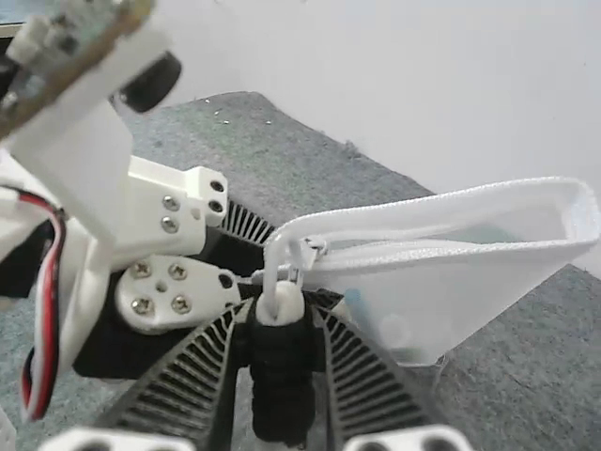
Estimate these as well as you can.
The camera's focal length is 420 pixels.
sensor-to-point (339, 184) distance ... 577 millimetres.
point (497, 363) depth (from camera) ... 369 millimetres.
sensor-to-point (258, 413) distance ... 125 millimetres.
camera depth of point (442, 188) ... 593 millimetres.
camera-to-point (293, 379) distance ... 123 millimetres.
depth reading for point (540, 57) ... 454 millimetres.
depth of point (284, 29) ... 718 millimetres.
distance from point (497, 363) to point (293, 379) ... 307 millimetres.
